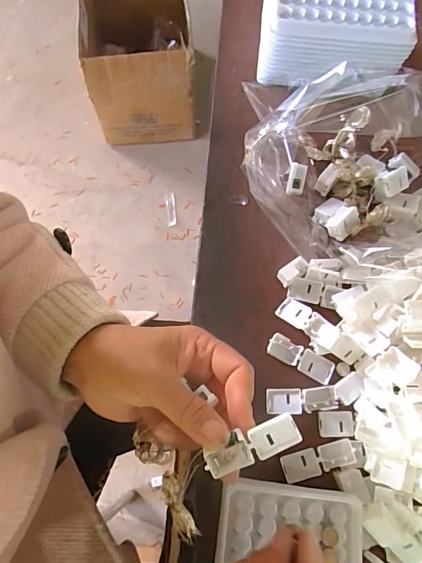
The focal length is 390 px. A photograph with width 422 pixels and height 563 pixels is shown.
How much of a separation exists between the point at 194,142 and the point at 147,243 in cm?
36.2

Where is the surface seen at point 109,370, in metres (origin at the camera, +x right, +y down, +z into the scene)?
(-0.064, 0.055, 0.246)

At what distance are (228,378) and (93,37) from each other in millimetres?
1259

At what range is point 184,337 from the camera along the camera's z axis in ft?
0.86

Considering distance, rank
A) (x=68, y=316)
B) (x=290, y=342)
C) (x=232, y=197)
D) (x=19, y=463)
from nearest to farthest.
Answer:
(x=19, y=463), (x=68, y=316), (x=290, y=342), (x=232, y=197)

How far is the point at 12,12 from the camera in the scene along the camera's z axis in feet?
4.45

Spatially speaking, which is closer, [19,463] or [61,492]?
[19,463]

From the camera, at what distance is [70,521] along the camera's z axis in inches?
13.87

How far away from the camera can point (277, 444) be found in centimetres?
22.7

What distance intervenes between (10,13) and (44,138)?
1.778 feet

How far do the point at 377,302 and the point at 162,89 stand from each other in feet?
2.93

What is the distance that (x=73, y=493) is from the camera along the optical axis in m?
0.36

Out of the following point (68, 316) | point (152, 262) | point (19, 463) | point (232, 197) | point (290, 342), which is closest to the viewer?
point (19, 463)

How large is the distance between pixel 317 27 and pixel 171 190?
87.2cm

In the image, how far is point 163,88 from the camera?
3.265 ft

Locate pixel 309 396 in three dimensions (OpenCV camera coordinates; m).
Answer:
(0.079, 0.093, 0.317)

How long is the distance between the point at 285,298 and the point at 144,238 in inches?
32.76

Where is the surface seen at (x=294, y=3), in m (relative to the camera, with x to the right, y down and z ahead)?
(0.074, -0.246, 0.348)

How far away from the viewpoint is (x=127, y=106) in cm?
105.4

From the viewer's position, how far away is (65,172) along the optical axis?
117.7cm

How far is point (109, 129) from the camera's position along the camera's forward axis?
1.13 meters

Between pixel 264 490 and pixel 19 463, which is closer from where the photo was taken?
pixel 19 463

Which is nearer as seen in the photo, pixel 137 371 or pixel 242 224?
pixel 137 371
